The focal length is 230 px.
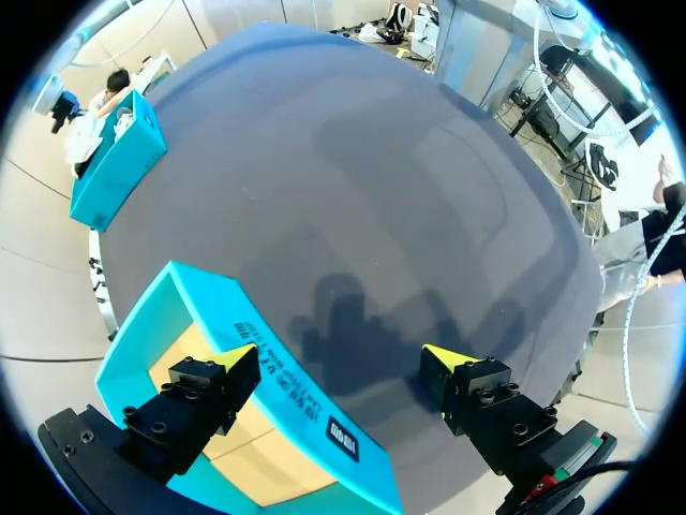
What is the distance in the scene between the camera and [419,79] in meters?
0.398

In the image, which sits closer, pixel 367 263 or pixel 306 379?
pixel 306 379

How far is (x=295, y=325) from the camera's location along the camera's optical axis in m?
0.301

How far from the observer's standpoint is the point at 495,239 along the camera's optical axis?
31.4 centimetres

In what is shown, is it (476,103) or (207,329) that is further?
(476,103)

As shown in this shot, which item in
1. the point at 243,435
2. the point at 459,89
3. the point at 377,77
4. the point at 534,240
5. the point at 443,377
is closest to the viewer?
the point at 443,377

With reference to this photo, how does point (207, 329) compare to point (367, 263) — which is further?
point (367, 263)

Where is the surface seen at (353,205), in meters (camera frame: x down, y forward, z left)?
(-0.086, 0.333, -0.019)

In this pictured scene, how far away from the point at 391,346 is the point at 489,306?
168 mm

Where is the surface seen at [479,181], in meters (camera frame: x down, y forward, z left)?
(-0.147, 0.336, -0.251)

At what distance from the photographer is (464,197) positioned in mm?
330

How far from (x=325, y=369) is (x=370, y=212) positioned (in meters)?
0.234

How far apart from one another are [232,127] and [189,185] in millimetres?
156

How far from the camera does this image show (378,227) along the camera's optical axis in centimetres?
32.4

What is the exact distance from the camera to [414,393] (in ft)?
0.902

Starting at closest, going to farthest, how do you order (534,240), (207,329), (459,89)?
(207,329)
(534,240)
(459,89)

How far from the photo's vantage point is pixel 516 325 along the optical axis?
284 mm

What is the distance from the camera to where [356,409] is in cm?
27.3

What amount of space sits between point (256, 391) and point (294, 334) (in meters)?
0.139

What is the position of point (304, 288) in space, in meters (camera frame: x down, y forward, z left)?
(0.035, 0.311, 0.050)

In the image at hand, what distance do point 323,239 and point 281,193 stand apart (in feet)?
0.346

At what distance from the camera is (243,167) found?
357 mm

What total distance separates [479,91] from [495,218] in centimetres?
67.1
